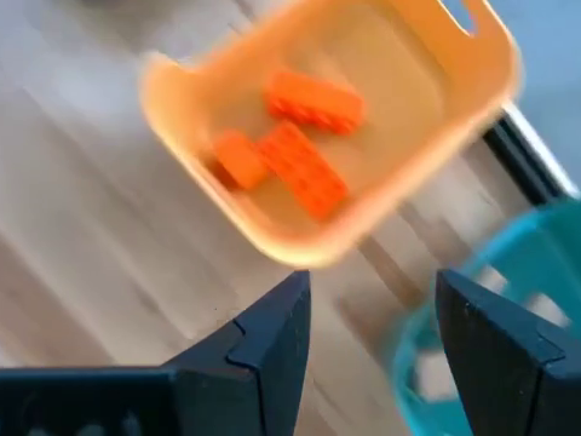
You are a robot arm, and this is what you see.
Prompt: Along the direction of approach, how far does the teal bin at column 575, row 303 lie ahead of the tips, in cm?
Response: 18.8 centimeters

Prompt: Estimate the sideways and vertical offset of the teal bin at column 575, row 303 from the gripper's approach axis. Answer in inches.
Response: Right by 7.4 inches, down by 5.0 inches

